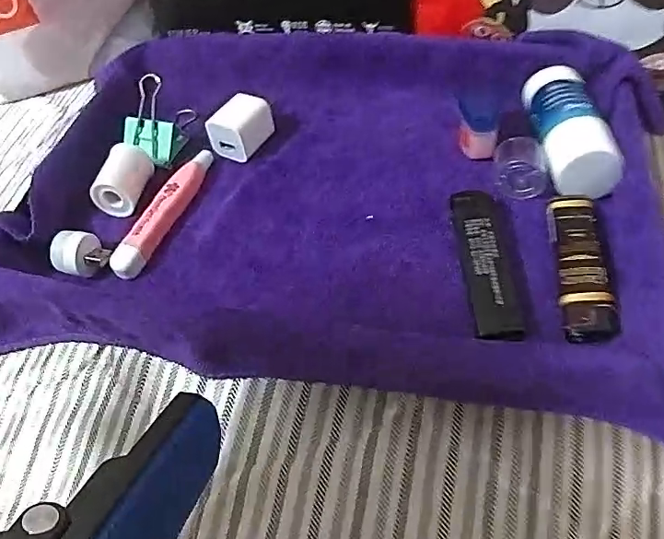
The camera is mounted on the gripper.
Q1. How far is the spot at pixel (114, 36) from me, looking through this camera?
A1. Roughly 41 cm.

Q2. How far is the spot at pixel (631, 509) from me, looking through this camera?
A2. Roughly 18 cm.

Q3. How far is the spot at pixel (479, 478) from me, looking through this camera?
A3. Roughly 20 cm.

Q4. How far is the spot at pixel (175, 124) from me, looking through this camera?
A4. Roughly 32 cm.

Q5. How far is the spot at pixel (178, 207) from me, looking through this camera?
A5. Roughly 30 cm.

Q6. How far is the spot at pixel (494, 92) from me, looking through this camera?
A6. Roughly 31 cm.

